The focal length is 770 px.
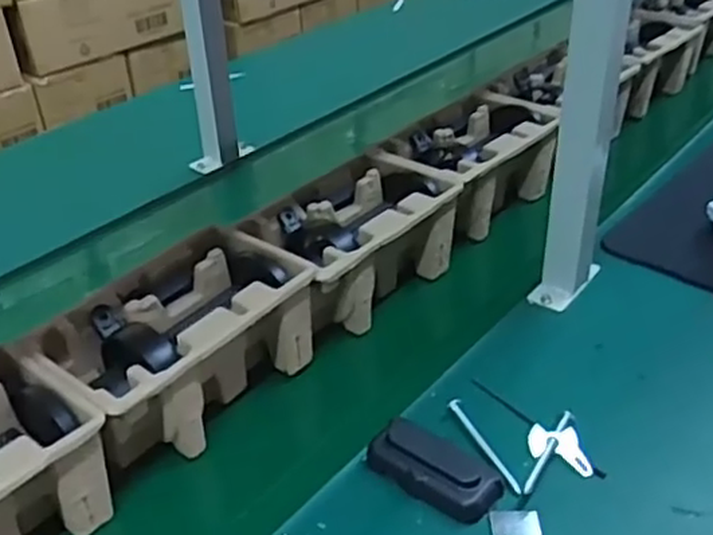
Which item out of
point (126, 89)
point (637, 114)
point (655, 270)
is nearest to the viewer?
point (655, 270)

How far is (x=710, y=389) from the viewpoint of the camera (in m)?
0.684

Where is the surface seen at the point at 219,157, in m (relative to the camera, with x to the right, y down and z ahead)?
(-0.201, -0.160, 1.118)

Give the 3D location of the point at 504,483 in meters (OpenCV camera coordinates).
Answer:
(0.116, 0.169, 0.604)

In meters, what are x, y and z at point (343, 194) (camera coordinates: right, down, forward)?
(-0.015, -0.081, 0.852)

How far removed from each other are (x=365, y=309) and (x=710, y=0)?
1.017 m

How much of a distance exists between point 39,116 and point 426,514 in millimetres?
1588

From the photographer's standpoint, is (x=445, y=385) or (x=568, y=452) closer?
(x=568, y=452)

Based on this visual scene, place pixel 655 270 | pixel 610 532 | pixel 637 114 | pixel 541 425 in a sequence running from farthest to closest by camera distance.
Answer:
pixel 637 114
pixel 655 270
pixel 541 425
pixel 610 532

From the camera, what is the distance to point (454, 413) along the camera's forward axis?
66.3cm

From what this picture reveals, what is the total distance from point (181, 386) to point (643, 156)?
960 millimetres

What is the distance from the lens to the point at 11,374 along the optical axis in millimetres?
604

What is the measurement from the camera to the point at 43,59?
5.943 ft

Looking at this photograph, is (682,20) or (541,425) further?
(682,20)

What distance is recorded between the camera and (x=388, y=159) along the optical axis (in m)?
0.884

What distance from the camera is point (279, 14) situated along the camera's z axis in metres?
2.362

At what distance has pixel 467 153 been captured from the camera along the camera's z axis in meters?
0.915

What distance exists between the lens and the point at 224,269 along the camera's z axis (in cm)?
72.5

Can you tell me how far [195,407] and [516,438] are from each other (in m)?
0.268

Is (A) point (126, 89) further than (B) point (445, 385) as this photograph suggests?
Yes

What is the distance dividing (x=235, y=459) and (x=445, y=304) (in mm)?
335

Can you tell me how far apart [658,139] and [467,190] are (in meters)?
0.607

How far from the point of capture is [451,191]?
32.31 inches
